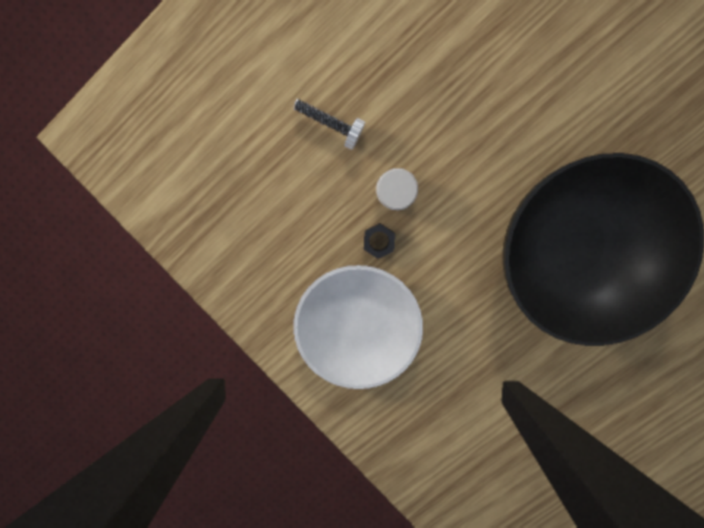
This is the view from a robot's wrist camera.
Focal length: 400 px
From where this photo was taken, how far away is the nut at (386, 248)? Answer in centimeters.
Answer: 33.4
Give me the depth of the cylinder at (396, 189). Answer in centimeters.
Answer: 31.2
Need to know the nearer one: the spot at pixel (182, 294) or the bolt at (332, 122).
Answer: bolt at (332, 122)
